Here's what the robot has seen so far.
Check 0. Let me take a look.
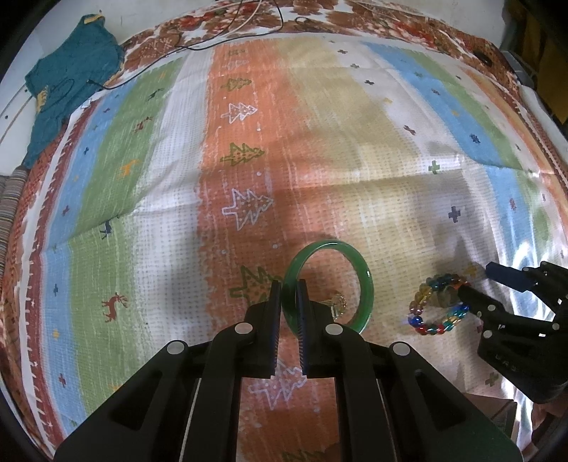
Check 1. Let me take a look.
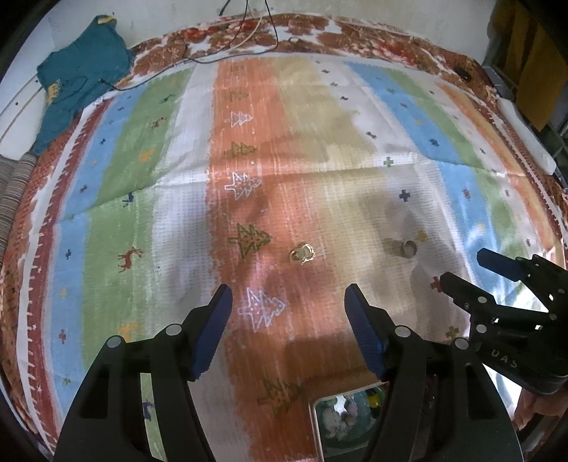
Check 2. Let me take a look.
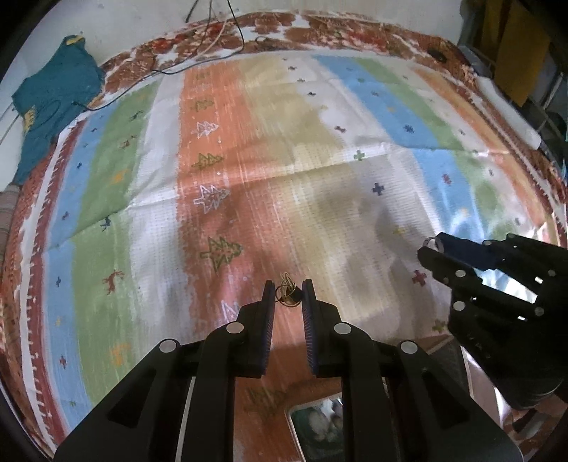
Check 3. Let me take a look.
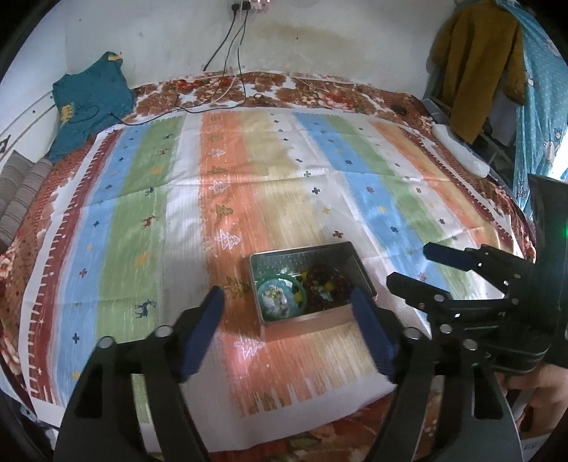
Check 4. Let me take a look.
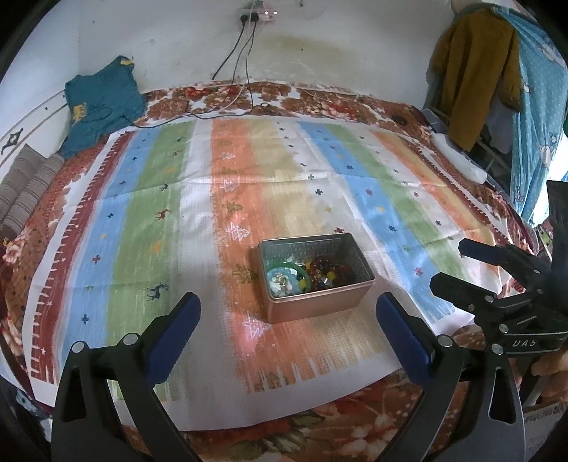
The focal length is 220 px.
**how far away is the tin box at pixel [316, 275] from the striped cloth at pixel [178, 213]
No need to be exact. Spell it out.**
Twenty-seven centimetres.

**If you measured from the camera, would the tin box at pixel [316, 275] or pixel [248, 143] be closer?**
The tin box at pixel [316, 275].

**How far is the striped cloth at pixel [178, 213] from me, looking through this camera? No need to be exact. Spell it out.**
Thirty-seven centimetres.

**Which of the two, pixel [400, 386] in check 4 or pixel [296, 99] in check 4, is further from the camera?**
Pixel [296, 99] in check 4.

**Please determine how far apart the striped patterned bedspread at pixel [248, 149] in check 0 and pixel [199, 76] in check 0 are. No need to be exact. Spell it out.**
Twenty-one centimetres.

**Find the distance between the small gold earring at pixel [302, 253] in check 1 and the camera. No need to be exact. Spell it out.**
Twenty-one centimetres.

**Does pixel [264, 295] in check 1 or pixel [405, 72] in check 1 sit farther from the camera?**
Pixel [405, 72] in check 1.

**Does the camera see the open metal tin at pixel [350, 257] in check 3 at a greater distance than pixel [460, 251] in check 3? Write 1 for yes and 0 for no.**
1

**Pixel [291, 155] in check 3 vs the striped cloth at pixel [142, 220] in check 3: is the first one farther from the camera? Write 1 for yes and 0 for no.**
1

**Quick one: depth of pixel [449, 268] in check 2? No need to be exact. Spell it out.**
Eleven centimetres.

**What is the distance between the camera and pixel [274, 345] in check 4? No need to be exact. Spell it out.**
Twenty-five centimetres.

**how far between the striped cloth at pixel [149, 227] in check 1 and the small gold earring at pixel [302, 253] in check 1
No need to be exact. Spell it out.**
Seventeen centimetres.

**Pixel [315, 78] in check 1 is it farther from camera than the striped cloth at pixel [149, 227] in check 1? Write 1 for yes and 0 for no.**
1

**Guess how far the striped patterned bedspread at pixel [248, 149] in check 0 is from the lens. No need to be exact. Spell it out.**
Twenty centimetres.

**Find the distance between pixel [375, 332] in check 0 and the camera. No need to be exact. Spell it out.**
Fourteen centimetres.

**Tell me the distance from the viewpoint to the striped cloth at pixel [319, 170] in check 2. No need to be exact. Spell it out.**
Twenty-five centimetres.

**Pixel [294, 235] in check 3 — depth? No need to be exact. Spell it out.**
Thirty-seven centimetres.

